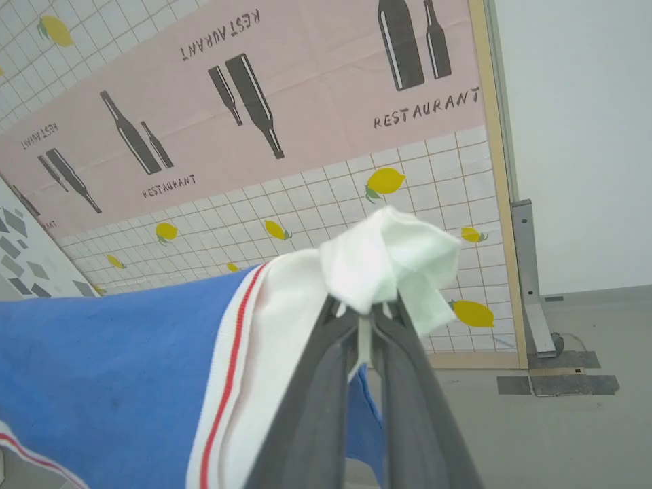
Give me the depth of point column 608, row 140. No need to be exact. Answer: 24 inches
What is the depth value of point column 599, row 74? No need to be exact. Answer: 22 inches
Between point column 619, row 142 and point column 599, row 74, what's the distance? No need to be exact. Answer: 6 inches
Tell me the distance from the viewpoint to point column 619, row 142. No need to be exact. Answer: 24 inches
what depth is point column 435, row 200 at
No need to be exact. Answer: 24 inches
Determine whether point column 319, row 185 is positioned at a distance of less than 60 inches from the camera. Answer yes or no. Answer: yes
